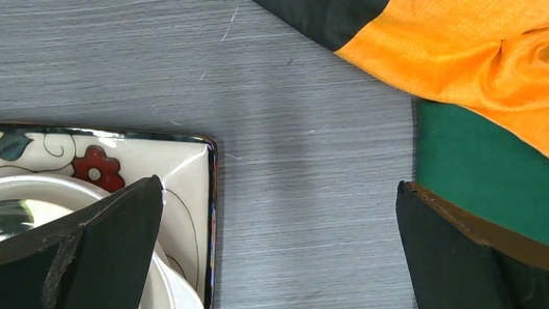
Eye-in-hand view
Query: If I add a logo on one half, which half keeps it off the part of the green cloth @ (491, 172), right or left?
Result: left
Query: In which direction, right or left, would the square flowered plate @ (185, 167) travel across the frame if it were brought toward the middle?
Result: right
